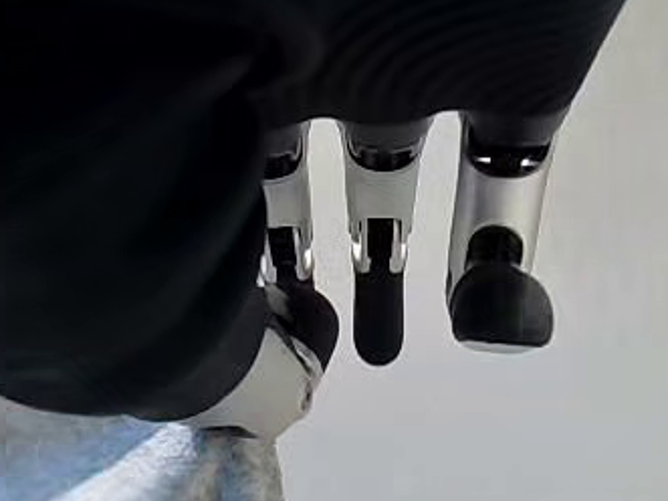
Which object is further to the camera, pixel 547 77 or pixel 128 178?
pixel 547 77

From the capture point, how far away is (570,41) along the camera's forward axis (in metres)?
0.083

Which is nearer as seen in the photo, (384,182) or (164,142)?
(164,142)

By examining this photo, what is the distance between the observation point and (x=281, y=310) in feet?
0.485

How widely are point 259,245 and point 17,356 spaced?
0.101 feet

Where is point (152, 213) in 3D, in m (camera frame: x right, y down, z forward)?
(-0.017, -0.003, 0.062)

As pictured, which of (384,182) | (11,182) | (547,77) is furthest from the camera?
(384,182)

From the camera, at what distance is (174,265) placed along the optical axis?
0.067 metres

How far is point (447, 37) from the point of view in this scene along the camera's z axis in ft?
0.262

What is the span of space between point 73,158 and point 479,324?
0.309 feet

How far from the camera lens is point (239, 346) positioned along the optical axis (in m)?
0.090

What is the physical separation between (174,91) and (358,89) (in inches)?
1.51

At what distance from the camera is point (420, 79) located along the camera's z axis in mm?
90

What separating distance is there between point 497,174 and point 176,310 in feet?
0.258

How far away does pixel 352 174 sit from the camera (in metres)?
0.155

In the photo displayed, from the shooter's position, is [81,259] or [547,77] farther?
[547,77]

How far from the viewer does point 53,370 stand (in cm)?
7.4

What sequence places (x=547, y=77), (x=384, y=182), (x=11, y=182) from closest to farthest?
(x=11, y=182), (x=547, y=77), (x=384, y=182)

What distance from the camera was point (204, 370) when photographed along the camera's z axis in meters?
0.086

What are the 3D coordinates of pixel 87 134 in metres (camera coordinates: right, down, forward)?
(-0.020, -0.009, 0.054)

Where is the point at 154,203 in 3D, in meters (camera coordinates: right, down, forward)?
(-0.017, -0.004, 0.061)
